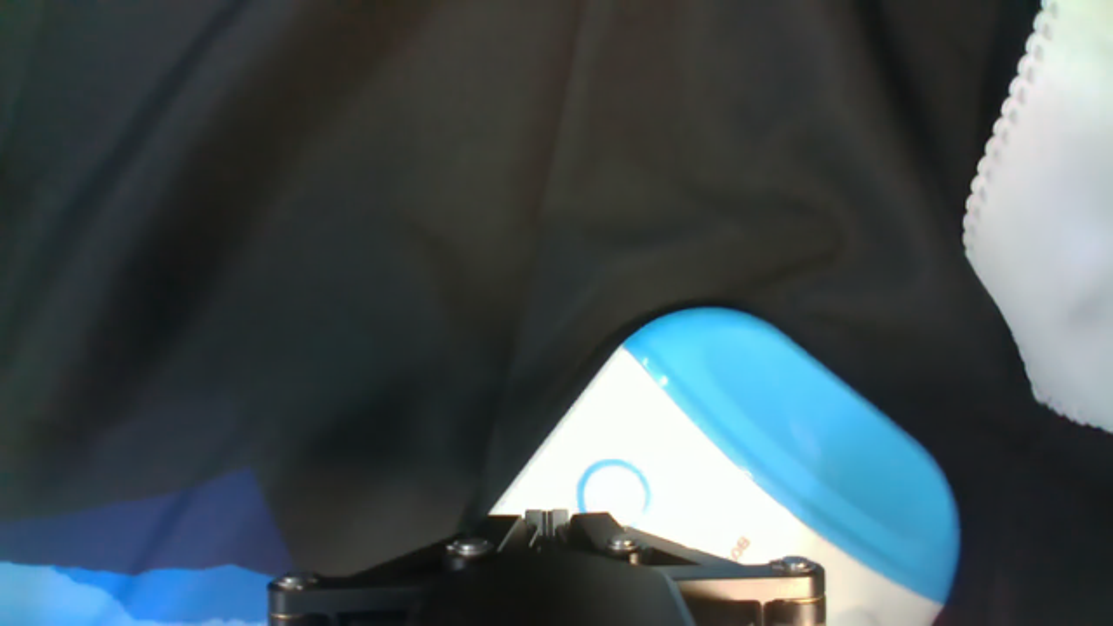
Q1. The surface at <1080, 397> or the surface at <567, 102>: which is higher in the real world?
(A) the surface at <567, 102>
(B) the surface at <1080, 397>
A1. B

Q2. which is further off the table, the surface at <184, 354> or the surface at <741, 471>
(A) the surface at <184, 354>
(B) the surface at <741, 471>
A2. B

